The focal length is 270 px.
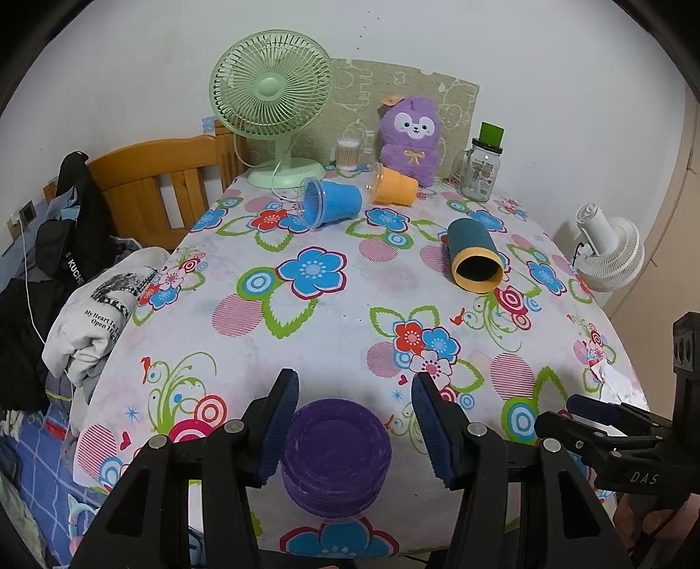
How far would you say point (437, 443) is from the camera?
0.252 feet

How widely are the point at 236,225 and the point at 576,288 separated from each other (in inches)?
23.18

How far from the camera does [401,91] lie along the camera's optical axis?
47.8 cm

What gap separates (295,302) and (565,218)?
0.952 meters

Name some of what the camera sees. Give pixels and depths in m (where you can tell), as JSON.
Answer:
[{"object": "orange cup", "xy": [394, 187], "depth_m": 0.425}, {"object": "purple cup", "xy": [336, 451], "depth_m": 0.105}, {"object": "flowered tablecloth", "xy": [333, 315], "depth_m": 0.273}, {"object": "teal cup", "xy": [475, 258]}, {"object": "blue cup", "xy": [333, 205], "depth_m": 0.358}]

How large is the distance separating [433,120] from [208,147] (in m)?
0.545

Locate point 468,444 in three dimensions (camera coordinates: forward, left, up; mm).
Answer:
(69, -35, -43)

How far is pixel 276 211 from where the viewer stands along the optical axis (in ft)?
1.388

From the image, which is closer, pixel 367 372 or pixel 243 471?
pixel 243 471

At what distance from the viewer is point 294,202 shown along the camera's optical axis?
0.447 metres

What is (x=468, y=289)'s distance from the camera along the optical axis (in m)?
0.316

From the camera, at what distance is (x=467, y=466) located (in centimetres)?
6.3

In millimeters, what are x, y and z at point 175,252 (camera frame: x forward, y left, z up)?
(332, 263, 77)

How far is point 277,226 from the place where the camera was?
38.9 cm

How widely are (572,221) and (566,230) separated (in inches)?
1.71

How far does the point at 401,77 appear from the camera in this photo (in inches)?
17.75

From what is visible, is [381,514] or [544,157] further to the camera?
[544,157]

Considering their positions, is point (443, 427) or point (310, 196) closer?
point (443, 427)
